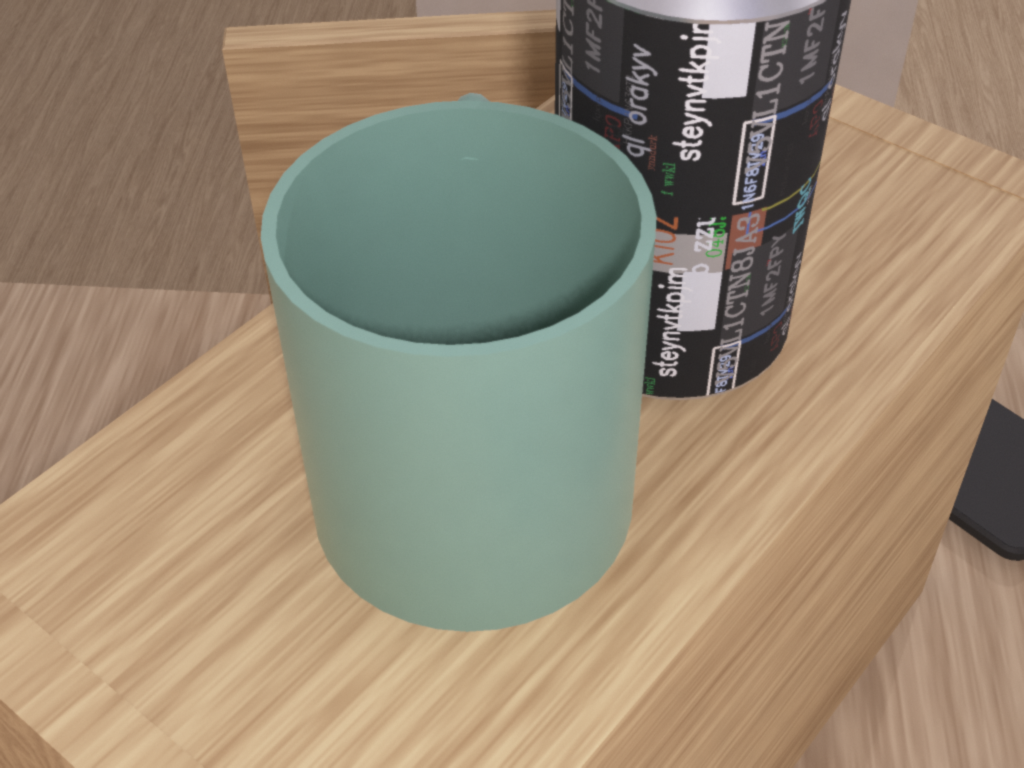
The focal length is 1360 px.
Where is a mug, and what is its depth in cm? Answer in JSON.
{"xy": [465, 431], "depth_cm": 26.5}
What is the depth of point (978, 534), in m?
0.591
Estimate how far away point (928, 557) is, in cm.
54.6
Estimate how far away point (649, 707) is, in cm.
31.4
